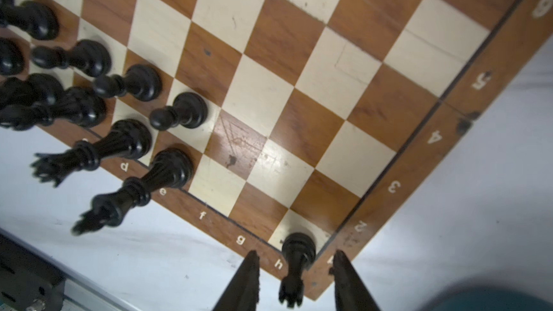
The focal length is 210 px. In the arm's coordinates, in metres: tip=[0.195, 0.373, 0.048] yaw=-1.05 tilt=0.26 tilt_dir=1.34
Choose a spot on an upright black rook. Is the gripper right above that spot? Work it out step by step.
Upright black rook: at (295, 267)
Going straight down, the gripper lands at: (297, 239)
Gap right in the picture: about 0.001 m
Gap up in the picture: about -0.006 m
Picture right, in the arm's axes = (cos(yaw), sin(yaw)) = (cos(-1.05), sin(-1.05)) = (0.498, -0.867)
Picture up, in the arm's axes = (-sin(yaw), cos(yaw)) = (0.867, 0.498)
Move = gap right * picture right + gap up * picture up = 0.001 * (0.498, -0.867) + (-0.006) * (0.867, 0.498) = (-0.005, -0.004) m
Goal = tip + move = (0.195, 0.373) + (-0.005, -0.004) = (0.190, 0.369) m
Distance to move = sqrt((-0.005)^2 + (-0.004)^2) = 0.006 m
Lined up (within 0.02 m)? 0.006 < 0.02, so yes
